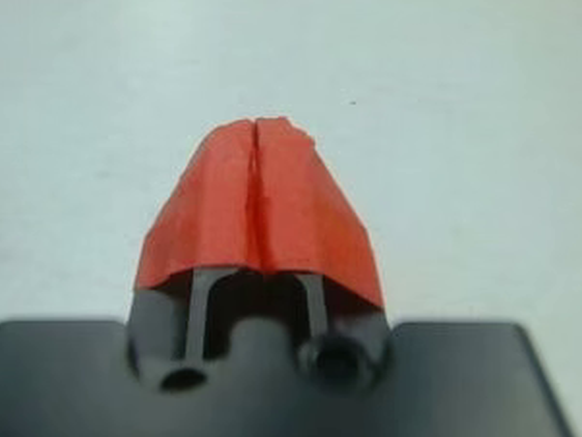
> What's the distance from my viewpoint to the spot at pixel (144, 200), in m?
0.200m
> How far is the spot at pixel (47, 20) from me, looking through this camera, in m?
0.311m
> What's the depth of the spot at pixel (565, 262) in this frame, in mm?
192mm
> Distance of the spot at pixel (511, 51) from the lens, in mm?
323mm
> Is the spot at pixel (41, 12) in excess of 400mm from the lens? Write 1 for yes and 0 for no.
0
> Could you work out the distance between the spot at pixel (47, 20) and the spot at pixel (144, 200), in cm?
17.6cm
